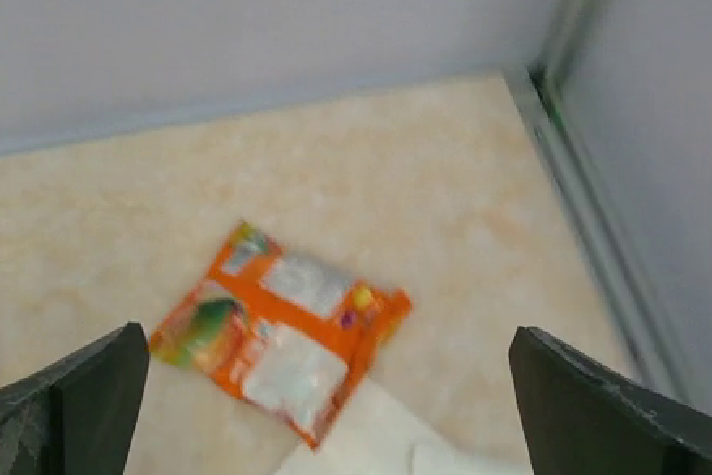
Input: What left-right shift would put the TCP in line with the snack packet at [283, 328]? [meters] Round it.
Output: left: 0.04 m
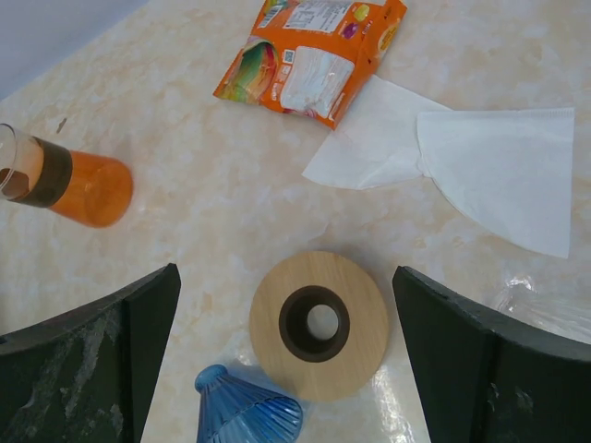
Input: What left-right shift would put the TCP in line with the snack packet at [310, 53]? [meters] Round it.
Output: right: 0.02 m
